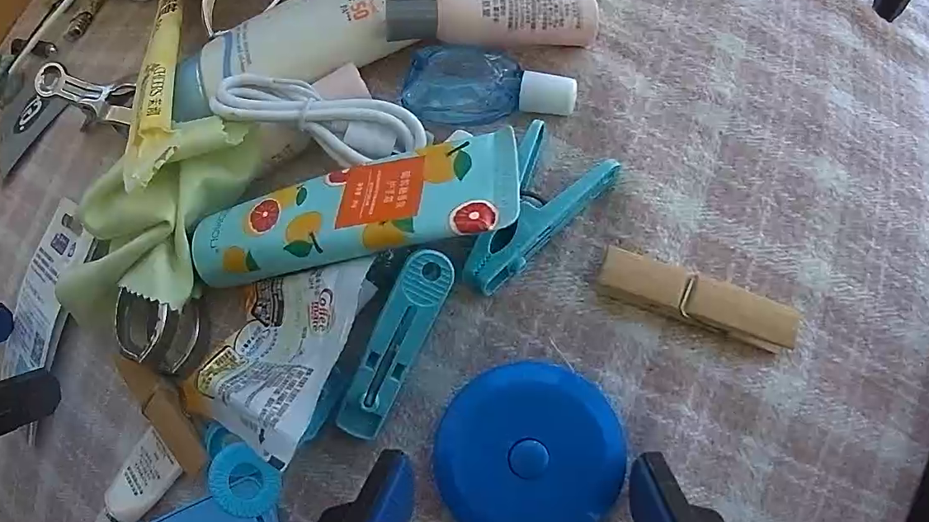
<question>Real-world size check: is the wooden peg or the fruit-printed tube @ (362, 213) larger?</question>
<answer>fruit-printed tube</answer>
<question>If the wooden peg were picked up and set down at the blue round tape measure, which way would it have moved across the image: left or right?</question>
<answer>left</answer>
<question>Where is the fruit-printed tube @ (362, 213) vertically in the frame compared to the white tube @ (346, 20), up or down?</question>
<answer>down</answer>
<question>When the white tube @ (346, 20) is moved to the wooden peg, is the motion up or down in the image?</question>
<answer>down</answer>
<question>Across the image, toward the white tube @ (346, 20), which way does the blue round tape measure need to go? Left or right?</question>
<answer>left</answer>
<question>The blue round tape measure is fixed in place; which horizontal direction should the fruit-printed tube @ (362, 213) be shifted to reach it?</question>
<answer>right</answer>
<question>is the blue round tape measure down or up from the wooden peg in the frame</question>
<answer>down</answer>
